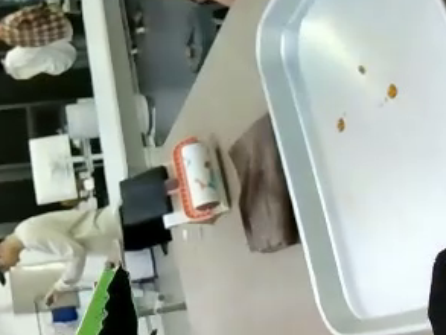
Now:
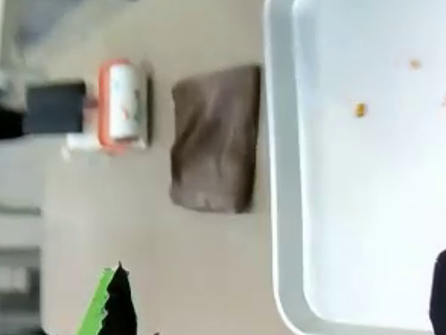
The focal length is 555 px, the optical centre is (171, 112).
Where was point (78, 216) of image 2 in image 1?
[203, 286]
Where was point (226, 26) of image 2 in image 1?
[249, 86]
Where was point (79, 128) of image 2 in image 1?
[170, 208]
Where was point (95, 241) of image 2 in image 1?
[217, 303]
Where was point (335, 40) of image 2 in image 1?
[312, 70]
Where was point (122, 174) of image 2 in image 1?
[220, 237]
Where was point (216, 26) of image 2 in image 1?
[244, 88]
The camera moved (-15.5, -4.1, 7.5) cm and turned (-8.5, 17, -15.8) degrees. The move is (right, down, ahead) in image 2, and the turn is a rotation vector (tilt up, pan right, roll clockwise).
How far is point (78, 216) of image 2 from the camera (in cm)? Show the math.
Same point in image 1: (203, 286)
Lens distortion: too large to triangulate
Depth by eye ≈ 97.5 cm
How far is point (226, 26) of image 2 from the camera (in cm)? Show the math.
Same point in image 1: (249, 86)
Lens distortion: small
Without the rotation = (249, 86) rotated by (8.5, -17, 15.8) degrees = (101, 3)
Disparity in x = 101 − 226 = -125 px
Pixels from centre = 101 − 171 = -70 px
Depth = (focal length × move right − pixels from centre × move ahead) ÷ disparity = (555 × (-15.5) − (-70) × 7.5) ÷ (-125) = (-8602.5 − (-525)) ÷ (-125) = -8077.5 ÷ (-125) = 64.6 cm
